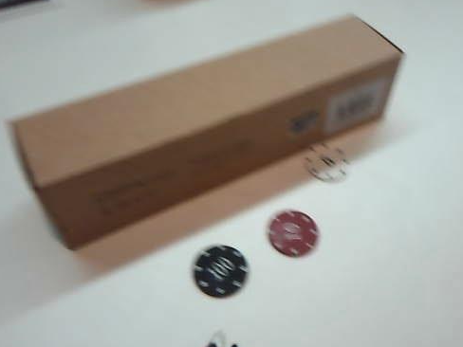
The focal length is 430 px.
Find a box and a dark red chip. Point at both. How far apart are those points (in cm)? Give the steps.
Box: pixel (108, 159), depth ≈ 26.5 cm
Dark red chip: pixel (291, 230), depth ≈ 32.0 cm
Offset in the image plane ≈ 12.6 cm
Depth offset = 32.0 - 26.5 = 5.5 cm
Distance = sqrt(offset in the image plane^2 + depth offset^2) = sqrt(12.6^2 + 5.5^2) = 13.7 cm
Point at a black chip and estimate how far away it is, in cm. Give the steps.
Location: (220, 268)
Edge pixels: (197, 283), (244, 259)
Apparent size = sqrt((244 - 197)^2 + (283 - 259)^2) = 53 px
Actual size ≈ 3.6 cm
Depth = focal length * actual size / apparent size = 430 * 3.6 / 53 = 29.2 cm
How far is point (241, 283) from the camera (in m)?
0.293
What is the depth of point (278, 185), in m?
0.346
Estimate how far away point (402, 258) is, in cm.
31.3
